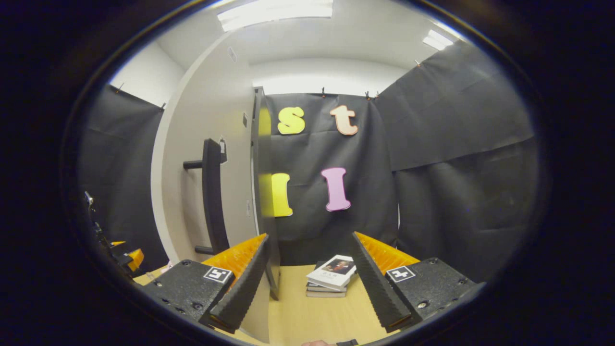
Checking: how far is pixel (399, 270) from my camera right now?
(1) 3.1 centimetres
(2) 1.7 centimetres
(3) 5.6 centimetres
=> 3
